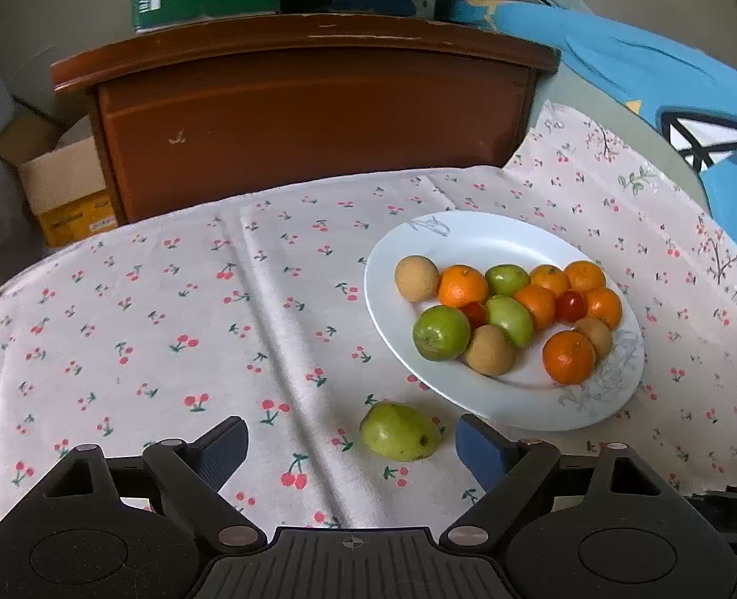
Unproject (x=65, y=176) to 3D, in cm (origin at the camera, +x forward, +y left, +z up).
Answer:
(34.4, 35.3, 15.3)

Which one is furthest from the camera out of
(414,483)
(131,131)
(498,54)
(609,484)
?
(498,54)

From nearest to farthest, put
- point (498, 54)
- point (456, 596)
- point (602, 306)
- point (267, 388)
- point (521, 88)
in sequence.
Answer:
point (456, 596) → point (267, 388) → point (602, 306) → point (498, 54) → point (521, 88)

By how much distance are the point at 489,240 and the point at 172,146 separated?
280mm

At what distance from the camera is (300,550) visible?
0.054 m

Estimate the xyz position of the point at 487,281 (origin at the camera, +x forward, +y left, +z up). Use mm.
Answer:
(239, -75, 12)

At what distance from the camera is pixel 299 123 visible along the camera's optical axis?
1.057 feet

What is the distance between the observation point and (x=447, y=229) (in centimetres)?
30.8

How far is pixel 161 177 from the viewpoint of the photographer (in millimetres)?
300

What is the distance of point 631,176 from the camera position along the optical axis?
1.009 feet

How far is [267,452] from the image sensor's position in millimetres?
174

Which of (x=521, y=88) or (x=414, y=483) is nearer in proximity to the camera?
(x=414, y=483)

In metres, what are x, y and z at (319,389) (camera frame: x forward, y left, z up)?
(0.203, 0.026, -0.047)

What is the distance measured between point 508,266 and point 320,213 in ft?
0.533

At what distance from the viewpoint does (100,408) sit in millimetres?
177

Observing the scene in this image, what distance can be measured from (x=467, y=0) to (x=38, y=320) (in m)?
0.660

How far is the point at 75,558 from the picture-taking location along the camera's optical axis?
40 mm

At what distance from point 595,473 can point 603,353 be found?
0.171 meters

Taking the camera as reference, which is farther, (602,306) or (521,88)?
(521,88)

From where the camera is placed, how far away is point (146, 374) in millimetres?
199

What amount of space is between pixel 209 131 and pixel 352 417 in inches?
10.26

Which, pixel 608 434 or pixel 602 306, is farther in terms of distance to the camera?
pixel 602 306

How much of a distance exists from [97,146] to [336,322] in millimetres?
260
